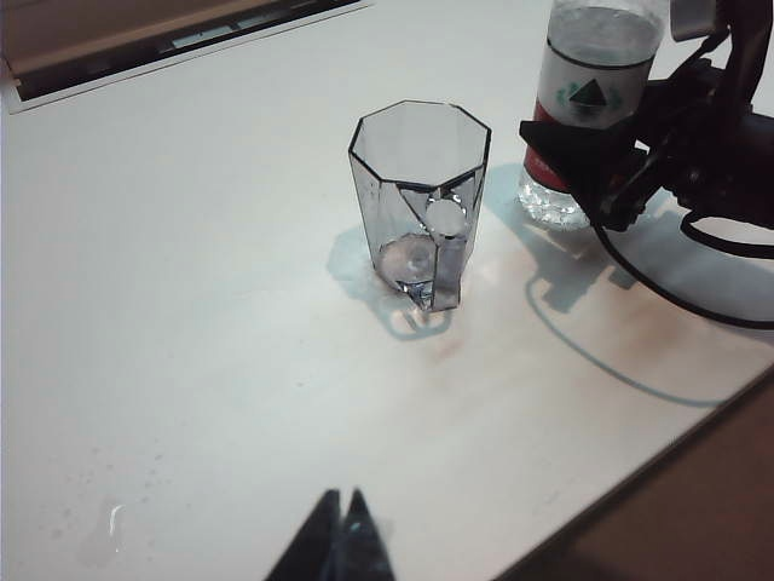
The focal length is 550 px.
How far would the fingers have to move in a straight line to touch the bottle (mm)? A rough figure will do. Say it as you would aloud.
Three hundred three millimetres.
